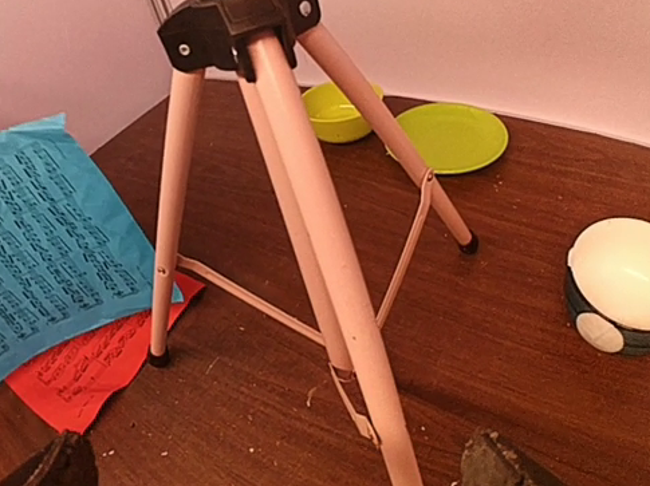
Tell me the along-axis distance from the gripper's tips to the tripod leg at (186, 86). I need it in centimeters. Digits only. 12.2
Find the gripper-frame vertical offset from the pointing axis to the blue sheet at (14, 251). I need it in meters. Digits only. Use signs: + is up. -0.087
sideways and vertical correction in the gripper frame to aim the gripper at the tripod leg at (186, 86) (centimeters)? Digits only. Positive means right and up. [-3.6, 6.5]
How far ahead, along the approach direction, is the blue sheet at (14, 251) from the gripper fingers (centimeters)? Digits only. 26.0
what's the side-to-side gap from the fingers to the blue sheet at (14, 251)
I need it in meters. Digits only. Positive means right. -0.233
